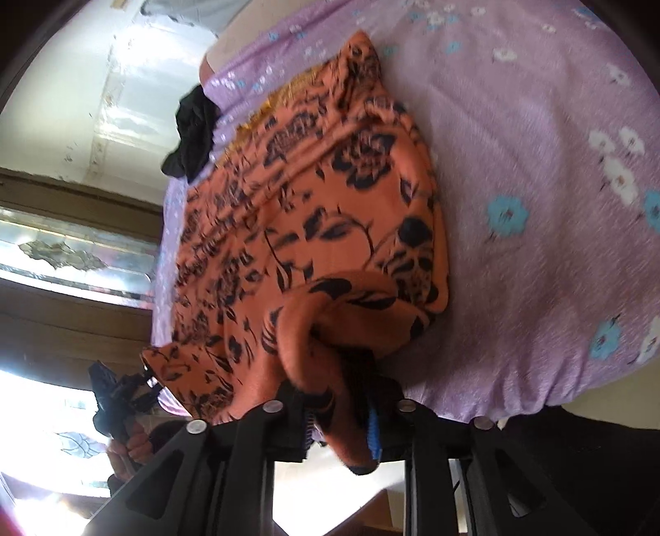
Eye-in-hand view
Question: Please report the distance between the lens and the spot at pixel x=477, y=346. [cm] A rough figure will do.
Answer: 10

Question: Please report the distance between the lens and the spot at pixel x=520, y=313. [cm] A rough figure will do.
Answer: 9

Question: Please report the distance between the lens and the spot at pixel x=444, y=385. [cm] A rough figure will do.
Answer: 11

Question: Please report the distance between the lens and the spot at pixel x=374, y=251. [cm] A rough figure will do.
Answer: 14

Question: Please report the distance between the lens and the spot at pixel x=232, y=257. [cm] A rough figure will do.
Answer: 26

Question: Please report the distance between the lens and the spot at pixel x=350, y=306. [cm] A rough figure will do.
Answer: 10

